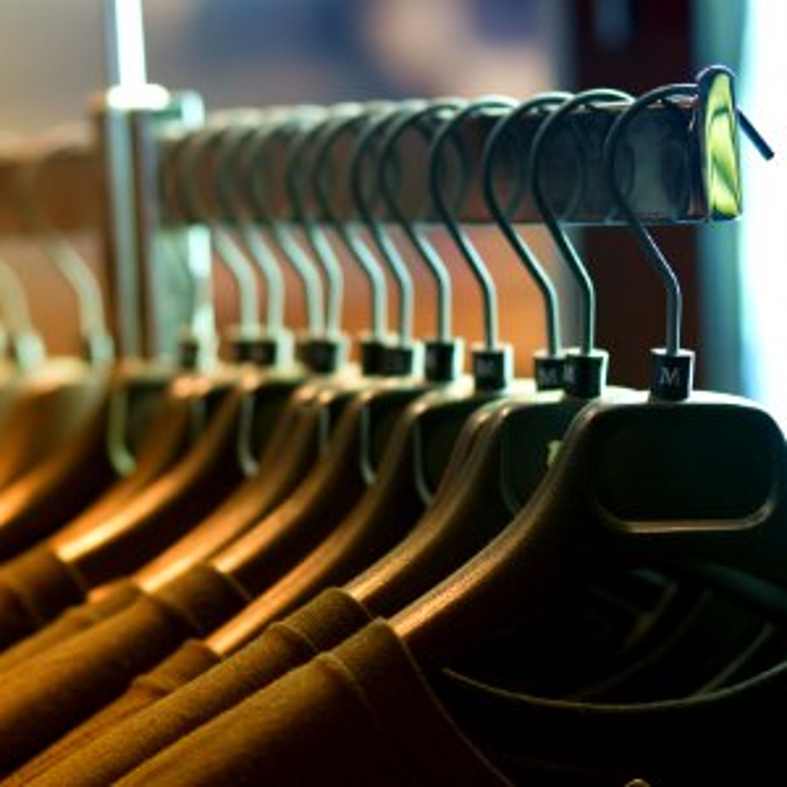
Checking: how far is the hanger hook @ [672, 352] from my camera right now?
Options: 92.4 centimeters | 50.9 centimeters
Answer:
92.4 centimeters
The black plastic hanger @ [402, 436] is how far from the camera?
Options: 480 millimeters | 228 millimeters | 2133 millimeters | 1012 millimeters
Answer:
1012 millimeters
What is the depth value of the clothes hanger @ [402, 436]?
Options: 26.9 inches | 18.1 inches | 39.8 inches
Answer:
39.8 inches
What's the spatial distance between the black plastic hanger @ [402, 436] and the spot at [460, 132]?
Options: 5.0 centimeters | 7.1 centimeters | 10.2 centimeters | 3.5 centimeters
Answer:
10.2 centimeters
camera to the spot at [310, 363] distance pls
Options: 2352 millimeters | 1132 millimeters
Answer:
1132 millimeters
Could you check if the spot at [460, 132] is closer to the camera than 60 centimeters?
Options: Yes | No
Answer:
No
